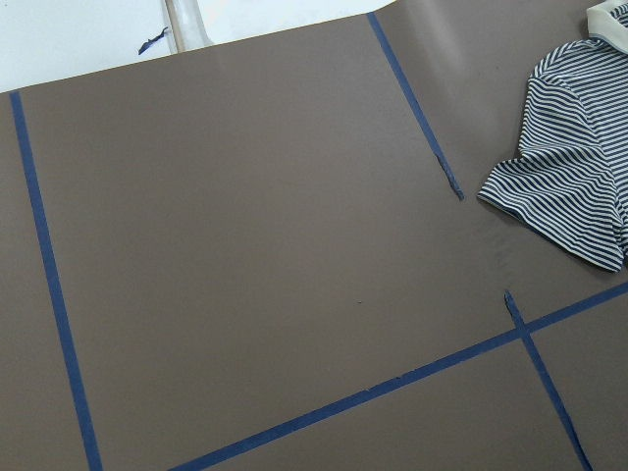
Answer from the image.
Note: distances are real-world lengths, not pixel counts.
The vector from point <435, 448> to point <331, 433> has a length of 9.5 cm.
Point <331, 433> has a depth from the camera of 40.1 cm.
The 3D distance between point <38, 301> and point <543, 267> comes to 48.8 cm.
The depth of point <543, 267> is 47.3 cm.
